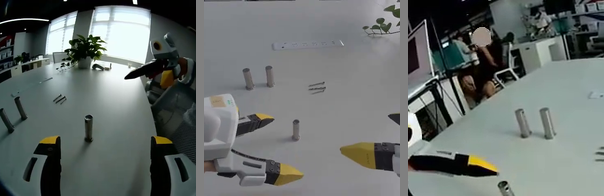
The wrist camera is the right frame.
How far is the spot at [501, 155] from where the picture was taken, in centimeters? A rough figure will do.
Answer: 40 cm
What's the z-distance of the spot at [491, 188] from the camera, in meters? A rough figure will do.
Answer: 0.32 m
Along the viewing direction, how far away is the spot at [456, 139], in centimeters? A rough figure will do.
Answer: 57 cm
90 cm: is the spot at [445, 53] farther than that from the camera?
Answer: yes
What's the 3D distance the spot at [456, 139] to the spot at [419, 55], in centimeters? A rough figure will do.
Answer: 43 cm
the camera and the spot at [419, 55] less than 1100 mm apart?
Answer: yes
